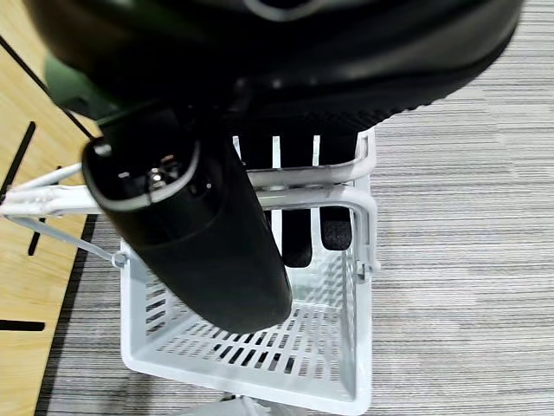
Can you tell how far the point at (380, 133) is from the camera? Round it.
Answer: 80 cm
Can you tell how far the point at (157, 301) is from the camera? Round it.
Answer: 34 cm
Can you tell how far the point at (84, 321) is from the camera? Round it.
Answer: 64 cm
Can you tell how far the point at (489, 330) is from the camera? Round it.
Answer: 56 cm
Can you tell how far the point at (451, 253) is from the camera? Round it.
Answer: 64 cm
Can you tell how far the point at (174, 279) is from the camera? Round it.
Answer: 8 cm
